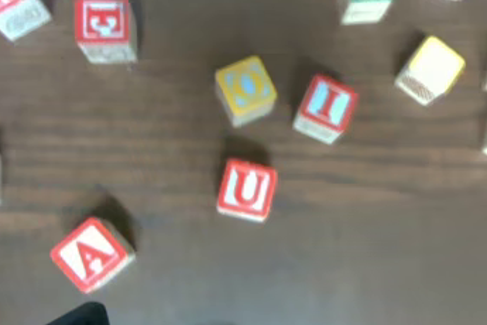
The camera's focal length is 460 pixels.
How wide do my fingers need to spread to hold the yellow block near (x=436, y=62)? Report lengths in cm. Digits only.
3.3
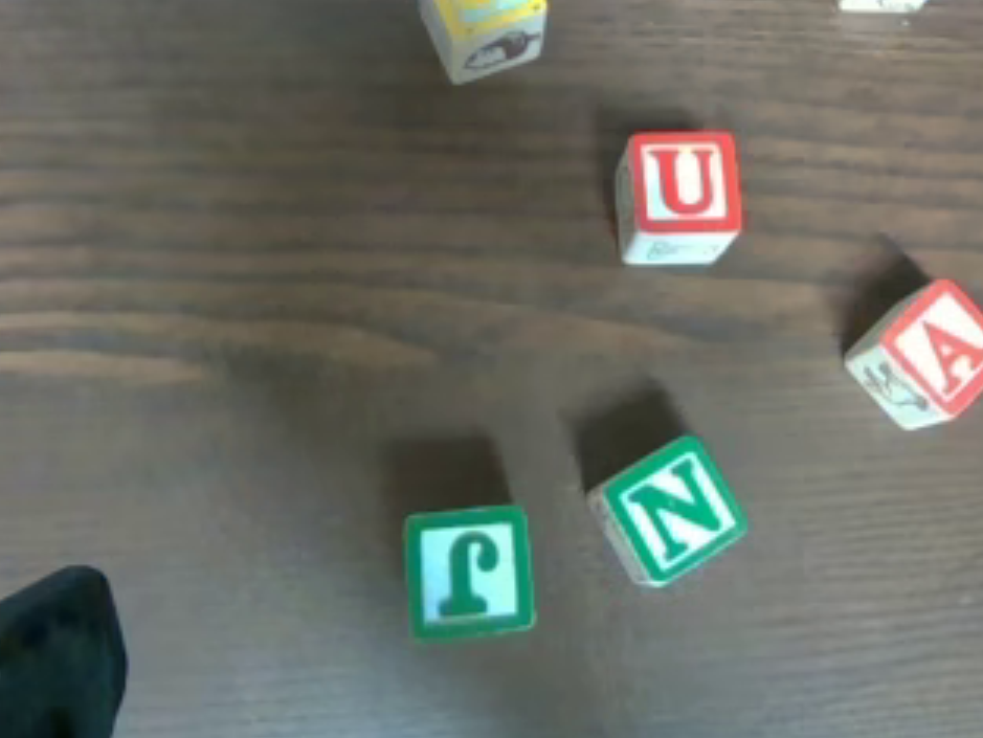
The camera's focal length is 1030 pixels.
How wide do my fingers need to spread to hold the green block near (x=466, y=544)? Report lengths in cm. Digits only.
2.9
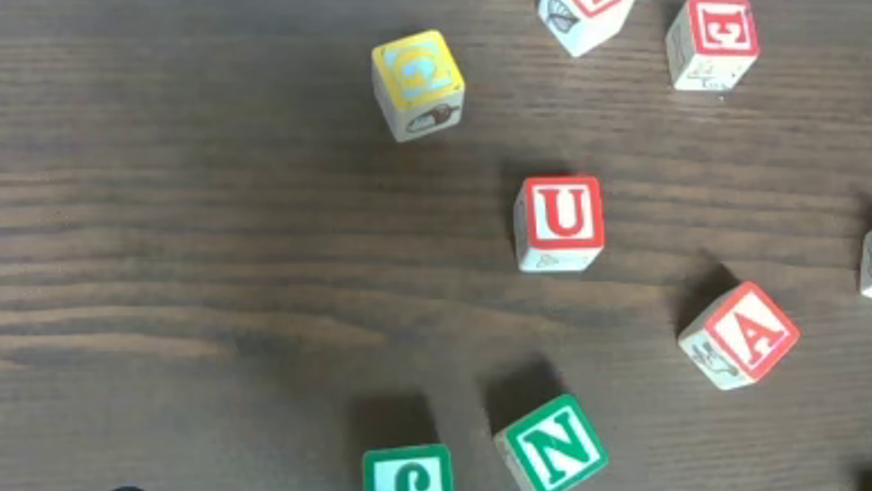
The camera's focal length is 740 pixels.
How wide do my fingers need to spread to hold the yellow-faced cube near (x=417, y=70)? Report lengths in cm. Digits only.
3.5
